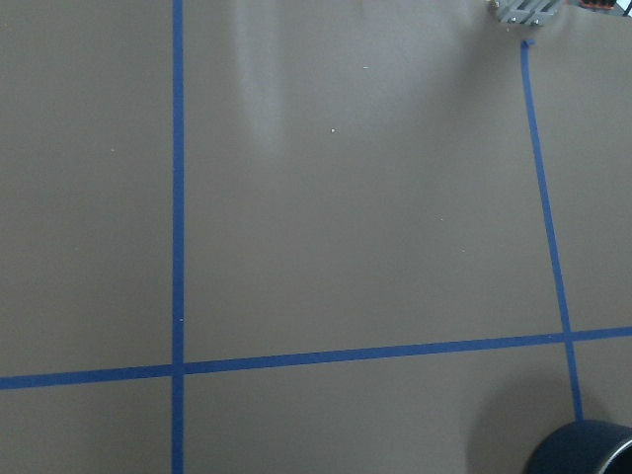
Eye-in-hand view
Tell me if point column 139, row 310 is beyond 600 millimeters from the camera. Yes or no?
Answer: no
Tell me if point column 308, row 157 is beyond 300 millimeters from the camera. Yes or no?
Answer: yes
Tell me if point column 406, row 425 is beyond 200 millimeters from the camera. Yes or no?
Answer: yes
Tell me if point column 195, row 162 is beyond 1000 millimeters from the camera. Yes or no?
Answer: no
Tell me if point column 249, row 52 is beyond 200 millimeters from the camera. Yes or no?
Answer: yes
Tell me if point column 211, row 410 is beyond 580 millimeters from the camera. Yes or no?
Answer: no
